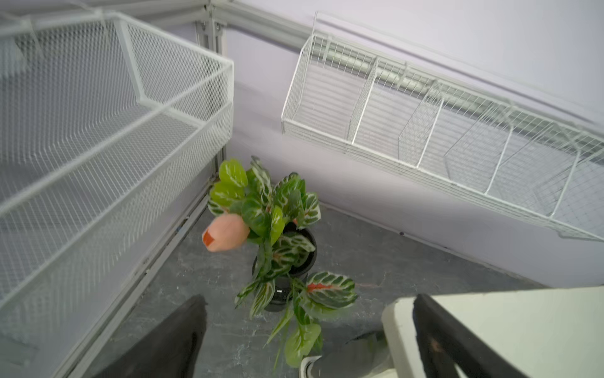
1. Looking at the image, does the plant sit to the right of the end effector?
no
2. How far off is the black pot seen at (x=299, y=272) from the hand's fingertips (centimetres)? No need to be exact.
23
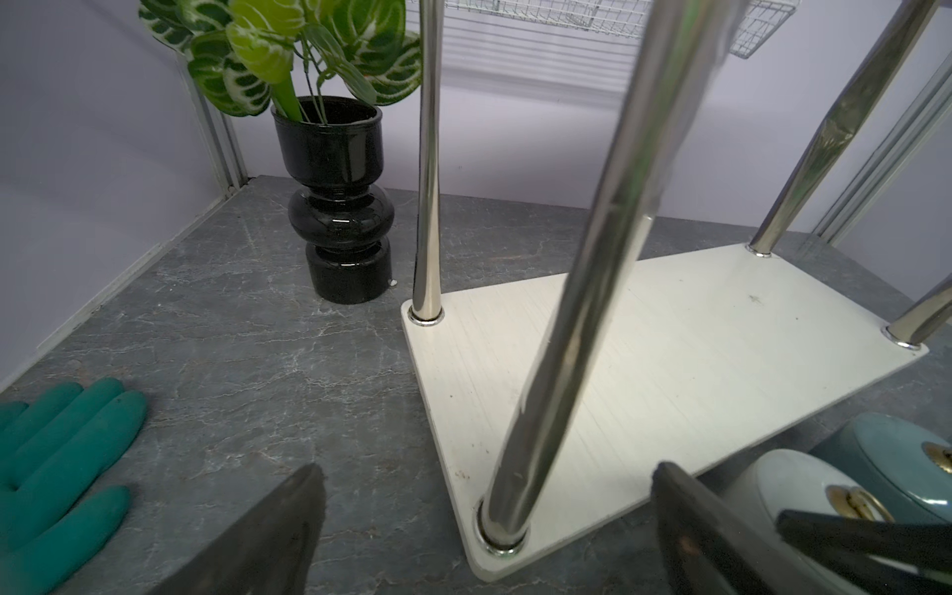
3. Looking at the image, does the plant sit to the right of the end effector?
no
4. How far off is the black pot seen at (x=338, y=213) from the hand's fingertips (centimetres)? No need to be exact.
29
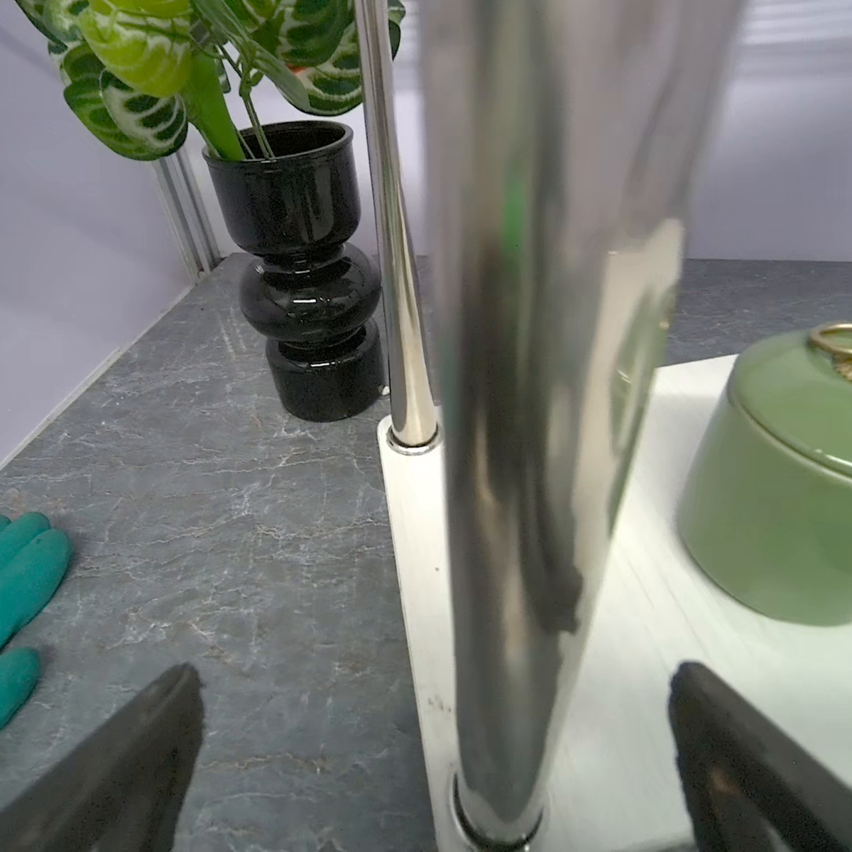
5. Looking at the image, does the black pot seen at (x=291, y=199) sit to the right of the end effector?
no
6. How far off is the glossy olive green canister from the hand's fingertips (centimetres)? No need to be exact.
13
